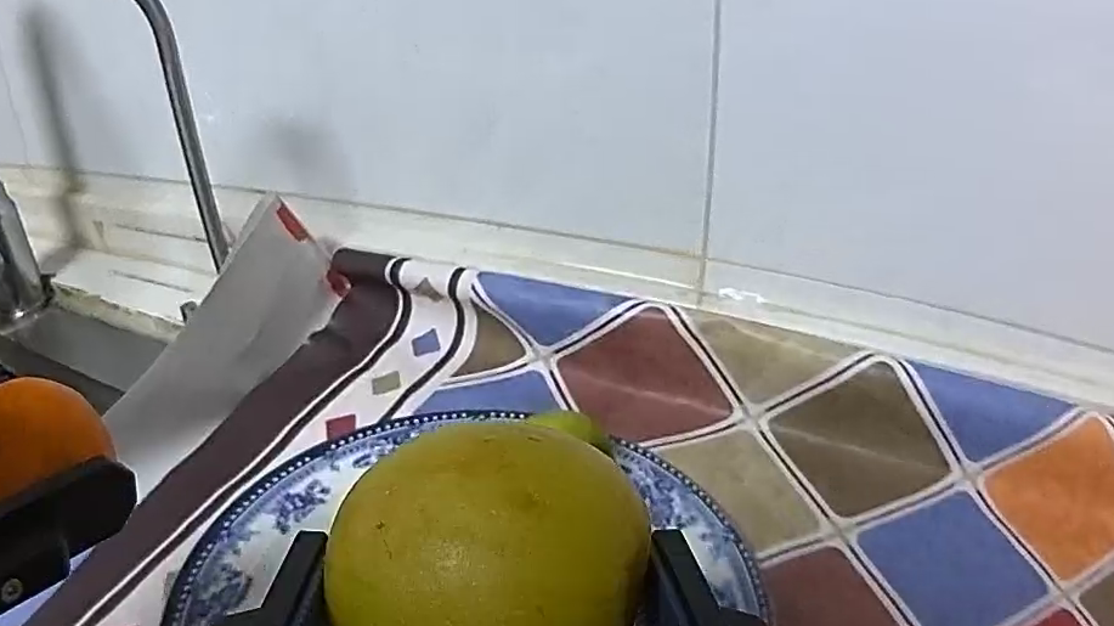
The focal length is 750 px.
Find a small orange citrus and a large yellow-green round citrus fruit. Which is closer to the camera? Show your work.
Small orange citrus: pixel (28, 428), depth ≈ 13.8 cm
Large yellow-green round citrus fruit: pixel (487, 559), depth ≈ 9.2 cm
Compare the depths: 9.2 < 13.8
Closer to the camera: large yellow-green round citrus fruit
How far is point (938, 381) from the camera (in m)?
0.286
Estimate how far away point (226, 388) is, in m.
0.367
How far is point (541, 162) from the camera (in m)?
0.358
